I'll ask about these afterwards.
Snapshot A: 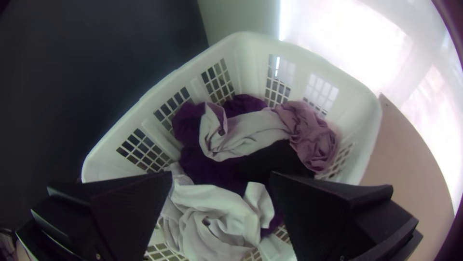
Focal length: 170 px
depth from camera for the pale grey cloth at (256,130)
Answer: Approximately 14.8 in.
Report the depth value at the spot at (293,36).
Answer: Approximately 21.0 in.
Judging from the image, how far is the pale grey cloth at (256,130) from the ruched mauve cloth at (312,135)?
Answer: Approximately 5.3 in.
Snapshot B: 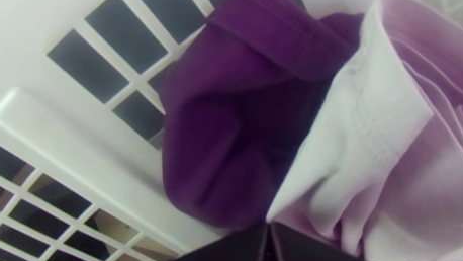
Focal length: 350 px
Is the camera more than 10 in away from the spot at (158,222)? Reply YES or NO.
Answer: NO.
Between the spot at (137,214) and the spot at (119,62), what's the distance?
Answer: Approximately 3.5 in.
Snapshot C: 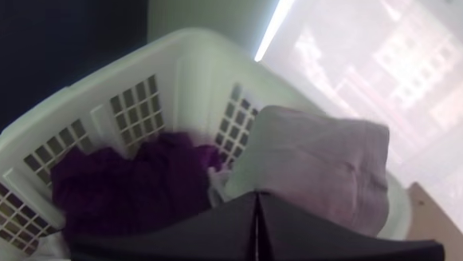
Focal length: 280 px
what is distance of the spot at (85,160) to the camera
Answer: Approximately 13.7 in.
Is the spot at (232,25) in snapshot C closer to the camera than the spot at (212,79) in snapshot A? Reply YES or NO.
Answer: NO.
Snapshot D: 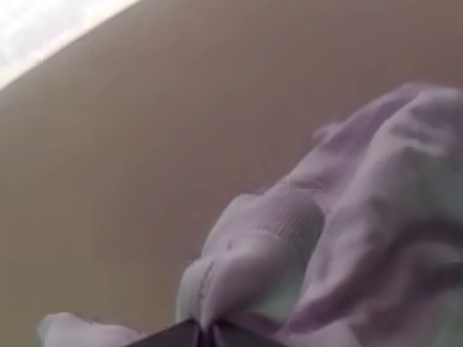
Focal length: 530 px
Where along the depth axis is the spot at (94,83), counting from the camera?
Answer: Approximately 20.5 in.
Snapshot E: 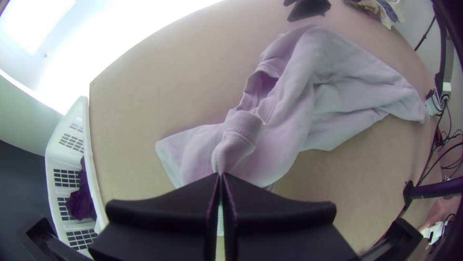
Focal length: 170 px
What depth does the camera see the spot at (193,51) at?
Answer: Approximately 13.9 in.
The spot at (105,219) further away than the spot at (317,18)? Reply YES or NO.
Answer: NO.
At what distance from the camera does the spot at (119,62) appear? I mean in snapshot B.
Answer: Approximately 5.3 in.
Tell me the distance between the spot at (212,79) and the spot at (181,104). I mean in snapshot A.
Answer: Approximately 4.1 in.
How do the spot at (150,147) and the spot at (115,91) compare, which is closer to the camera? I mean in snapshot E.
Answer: The spot at (150,147).
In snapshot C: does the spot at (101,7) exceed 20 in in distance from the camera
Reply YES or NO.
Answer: YES.
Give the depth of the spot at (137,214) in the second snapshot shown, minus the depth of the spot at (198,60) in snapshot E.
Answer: -6.3 in.
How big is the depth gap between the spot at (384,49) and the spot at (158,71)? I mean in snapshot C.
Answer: Approximately 3.4 in.
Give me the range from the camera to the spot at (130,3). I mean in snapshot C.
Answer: Approximately 35.7 in.
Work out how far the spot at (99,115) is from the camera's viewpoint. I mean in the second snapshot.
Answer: Approximately 5.7 in.
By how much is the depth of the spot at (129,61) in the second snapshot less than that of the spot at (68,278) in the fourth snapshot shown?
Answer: 11.2 in.
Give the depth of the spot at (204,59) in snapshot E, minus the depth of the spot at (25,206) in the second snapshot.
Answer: 7.1 in.
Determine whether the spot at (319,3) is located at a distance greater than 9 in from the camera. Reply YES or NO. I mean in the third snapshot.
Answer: YES.
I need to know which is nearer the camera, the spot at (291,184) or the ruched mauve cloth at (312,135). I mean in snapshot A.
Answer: The spot at (291,184).
